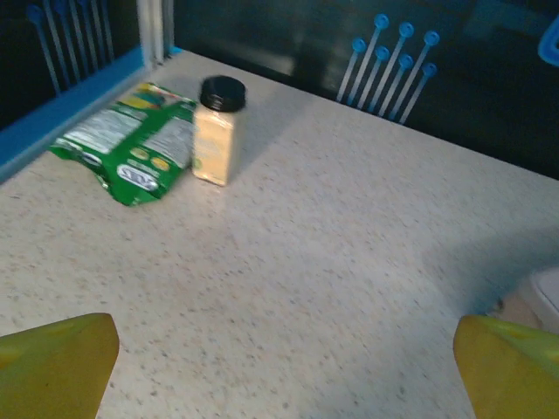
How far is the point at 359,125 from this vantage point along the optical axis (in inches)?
20.38

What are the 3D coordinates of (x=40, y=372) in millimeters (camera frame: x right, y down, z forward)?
(-48, 33, 67)

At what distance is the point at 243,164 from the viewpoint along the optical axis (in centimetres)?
40.4

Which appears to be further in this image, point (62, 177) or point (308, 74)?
point (308, 74)

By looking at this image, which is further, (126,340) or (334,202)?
(334,202)

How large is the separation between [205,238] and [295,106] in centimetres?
28.2

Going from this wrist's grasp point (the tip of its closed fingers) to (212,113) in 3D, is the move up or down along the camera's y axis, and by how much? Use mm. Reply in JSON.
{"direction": "up", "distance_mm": 121}

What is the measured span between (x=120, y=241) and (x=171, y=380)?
0.426 ft

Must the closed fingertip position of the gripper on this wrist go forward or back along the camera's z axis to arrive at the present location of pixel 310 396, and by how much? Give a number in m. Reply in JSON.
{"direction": "forward", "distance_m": 0.156}

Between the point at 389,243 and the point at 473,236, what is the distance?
0.118 metres

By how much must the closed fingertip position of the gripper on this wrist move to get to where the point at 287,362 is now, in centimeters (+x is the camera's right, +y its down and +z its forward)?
(0.5, 8.5, 16.9)

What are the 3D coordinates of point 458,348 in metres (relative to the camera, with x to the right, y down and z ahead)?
(0.049, 0.038, 0.092)

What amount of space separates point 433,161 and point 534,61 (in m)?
0.182

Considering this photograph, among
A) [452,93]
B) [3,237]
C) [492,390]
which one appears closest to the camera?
[492,390]

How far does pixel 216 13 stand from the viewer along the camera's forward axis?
0.530m

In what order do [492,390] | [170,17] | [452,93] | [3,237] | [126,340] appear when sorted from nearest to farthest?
[492,390] < [126,340] < [3,237] < [452,93] < [170,17]

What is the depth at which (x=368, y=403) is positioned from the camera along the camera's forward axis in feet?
0.833

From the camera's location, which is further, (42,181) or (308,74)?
(308,74)

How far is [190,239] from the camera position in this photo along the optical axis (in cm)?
31.8

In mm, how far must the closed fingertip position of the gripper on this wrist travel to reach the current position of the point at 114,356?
48

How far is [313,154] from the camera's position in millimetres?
444

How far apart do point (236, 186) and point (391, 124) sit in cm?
30.0

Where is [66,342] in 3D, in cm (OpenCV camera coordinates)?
(-4.7, 3.0, 7.5)

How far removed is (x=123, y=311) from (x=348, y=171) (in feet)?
0.988

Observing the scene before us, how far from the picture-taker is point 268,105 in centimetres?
50.3

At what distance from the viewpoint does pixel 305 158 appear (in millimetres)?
436

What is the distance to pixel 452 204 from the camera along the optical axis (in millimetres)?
435
